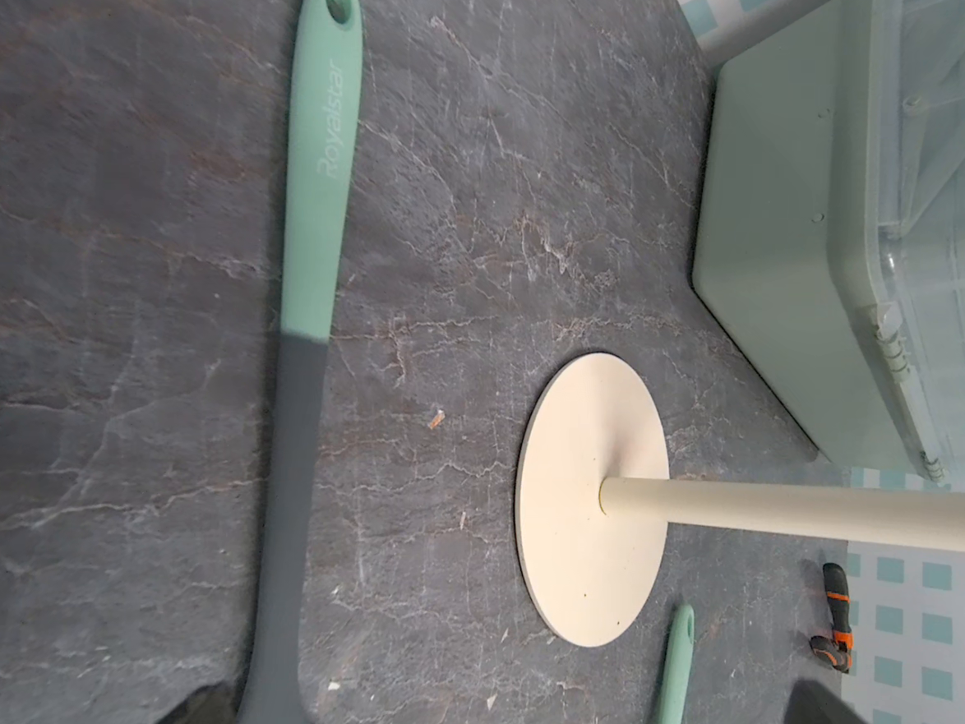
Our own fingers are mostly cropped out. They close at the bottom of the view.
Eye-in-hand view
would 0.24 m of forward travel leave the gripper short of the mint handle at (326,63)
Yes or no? no
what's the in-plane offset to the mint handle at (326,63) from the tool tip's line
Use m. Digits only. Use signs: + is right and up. -0.055, 0.100
